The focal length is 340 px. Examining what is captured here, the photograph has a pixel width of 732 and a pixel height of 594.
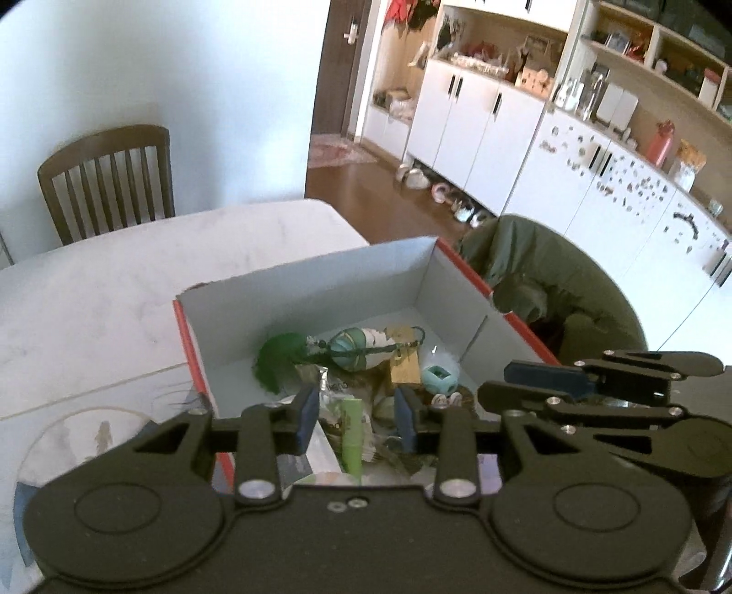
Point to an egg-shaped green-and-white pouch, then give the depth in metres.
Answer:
[355, 350], 0.295 metres

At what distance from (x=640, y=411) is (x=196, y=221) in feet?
1.904

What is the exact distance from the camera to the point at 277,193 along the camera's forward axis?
1.331 meters

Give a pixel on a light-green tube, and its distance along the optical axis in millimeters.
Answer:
[351,427], 272 millimeters

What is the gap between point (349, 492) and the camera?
60mm

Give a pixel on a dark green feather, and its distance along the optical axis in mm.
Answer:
(278, 360), 315 mm

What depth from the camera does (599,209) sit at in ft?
4.411

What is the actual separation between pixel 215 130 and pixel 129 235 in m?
0.755

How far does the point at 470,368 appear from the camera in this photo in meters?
0.375

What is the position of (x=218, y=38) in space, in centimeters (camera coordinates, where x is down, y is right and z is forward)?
(-86.5, -44.6, 75.0)

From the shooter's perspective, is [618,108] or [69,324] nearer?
[69,324]

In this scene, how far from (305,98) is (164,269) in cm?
99.0

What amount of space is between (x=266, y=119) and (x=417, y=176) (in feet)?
4.935

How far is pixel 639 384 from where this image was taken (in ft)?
0.444

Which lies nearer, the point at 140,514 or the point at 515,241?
the point at 140,514

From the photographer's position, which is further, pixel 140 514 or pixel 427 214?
pixel 427 214

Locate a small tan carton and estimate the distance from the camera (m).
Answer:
(405, 369), 0.333 m

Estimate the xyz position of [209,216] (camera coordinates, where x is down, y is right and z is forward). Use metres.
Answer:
(-0.157, -0.247, 0.510)

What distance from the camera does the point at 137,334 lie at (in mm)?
338

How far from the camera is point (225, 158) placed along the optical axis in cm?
109.3

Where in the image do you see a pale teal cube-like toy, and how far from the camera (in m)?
[436, 379], 0.309 m

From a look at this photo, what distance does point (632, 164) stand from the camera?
1.109 meters

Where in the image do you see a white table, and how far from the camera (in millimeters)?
[137,256], 422 millimeters
